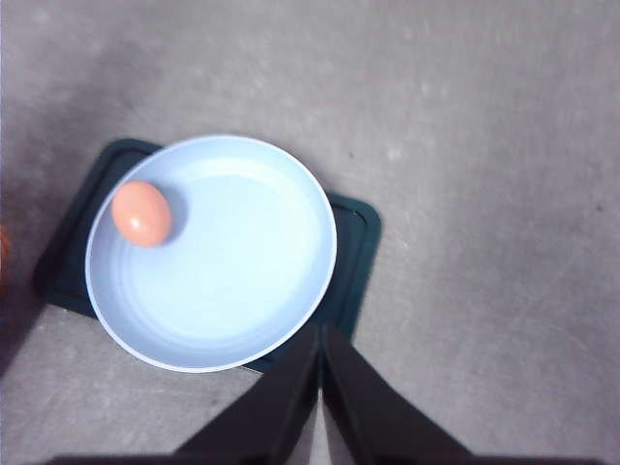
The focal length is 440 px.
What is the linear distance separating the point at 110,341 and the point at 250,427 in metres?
0.329

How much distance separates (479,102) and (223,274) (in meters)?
0.307

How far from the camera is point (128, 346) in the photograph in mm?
320

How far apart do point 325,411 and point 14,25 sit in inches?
22.95

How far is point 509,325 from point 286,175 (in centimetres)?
22.5

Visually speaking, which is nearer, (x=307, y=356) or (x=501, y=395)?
(x=307, y=356)

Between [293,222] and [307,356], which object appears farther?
[293,222]

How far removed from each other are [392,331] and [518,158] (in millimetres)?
211

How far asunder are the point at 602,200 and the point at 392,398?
41.2cm

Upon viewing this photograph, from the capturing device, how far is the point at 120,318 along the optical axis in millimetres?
342

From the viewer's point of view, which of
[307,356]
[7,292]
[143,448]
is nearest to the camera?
[307,356]

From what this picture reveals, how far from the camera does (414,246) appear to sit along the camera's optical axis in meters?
0.387

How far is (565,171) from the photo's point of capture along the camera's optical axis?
0.417m

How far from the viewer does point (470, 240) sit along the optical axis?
0.389m

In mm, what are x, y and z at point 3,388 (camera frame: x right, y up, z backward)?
(-245, -123, -340)

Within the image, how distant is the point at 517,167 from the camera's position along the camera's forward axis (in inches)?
16.49

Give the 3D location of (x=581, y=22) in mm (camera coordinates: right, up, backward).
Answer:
(296, 234, -492)

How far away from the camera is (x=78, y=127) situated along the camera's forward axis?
1.430ft

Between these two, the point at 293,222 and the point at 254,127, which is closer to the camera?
the point at 293,222

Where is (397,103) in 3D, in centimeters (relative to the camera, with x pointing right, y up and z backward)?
(8.1, 13.1, -44.9)

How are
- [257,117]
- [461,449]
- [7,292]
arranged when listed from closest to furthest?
1. [461,449]
2. [7,292]
3. [257,117]

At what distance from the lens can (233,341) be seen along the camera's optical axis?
343 mm

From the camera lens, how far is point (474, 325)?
36.0cm
